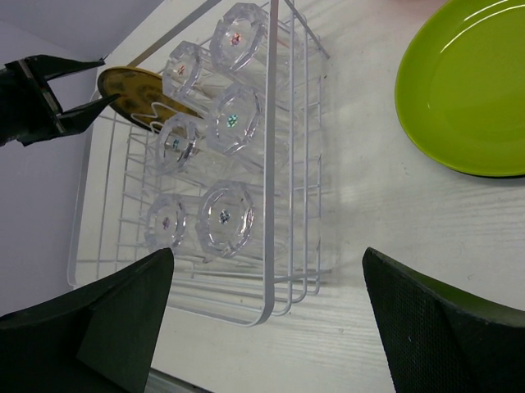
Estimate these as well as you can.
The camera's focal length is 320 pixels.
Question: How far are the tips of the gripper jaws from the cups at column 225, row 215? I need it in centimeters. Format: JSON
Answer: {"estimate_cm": 12.1}

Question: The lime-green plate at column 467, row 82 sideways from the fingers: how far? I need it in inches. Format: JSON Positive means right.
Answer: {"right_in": 6.2}

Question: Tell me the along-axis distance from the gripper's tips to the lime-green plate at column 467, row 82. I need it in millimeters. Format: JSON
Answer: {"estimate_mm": 150}

